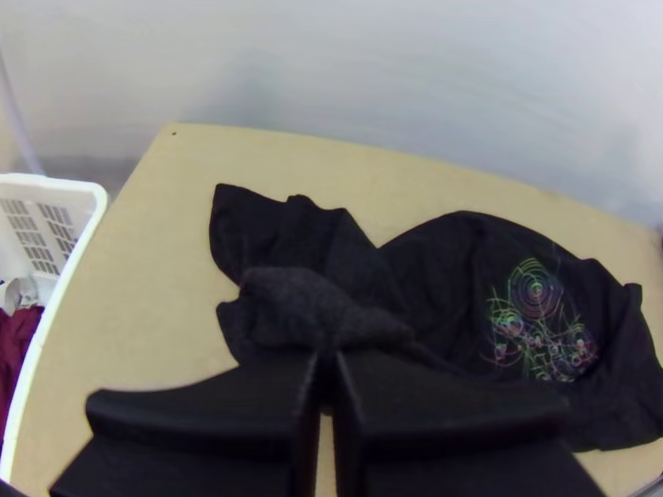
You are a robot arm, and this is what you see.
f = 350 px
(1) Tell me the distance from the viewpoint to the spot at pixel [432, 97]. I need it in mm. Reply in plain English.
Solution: It's roughly 462 mm from the lens.
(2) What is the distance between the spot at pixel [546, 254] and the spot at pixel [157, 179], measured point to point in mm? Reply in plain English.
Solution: My estimate is 475 mm.
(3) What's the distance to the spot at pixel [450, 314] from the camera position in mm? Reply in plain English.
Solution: Maybe 307 mm.
